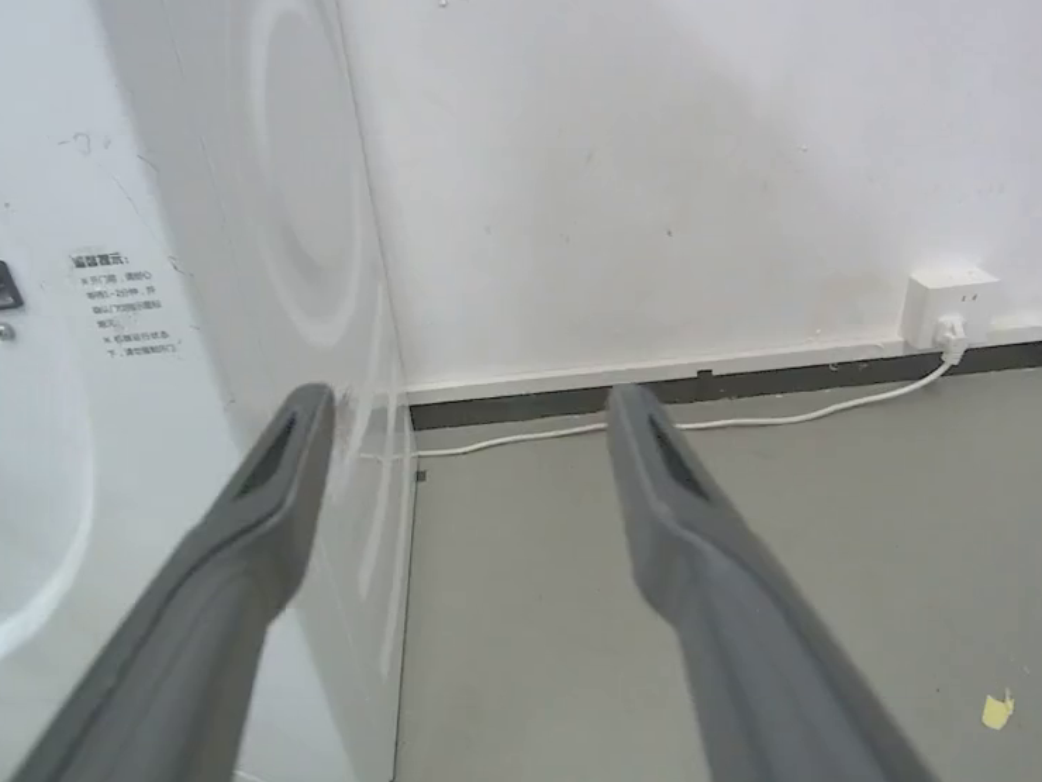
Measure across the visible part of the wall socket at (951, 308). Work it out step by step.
Actual size ≈ 11.4 cm
Opposite edges: (904, 308), (999, 308)
Apparent size = 999 − 904 = 95 px
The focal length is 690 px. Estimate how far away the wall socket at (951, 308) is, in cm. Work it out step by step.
Depth = focal length × actual size ÷ apparent size = 690 × 11.4 ÷ 95 = 82.8 cm
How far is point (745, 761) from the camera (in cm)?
6.5
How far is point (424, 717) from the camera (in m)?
0.619
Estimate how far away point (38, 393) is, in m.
0.327
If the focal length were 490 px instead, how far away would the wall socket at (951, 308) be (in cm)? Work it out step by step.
Depth = focal length × actual size ÷ apparent size = 490 × 11.4 ÷ 95 = 58.8 cm
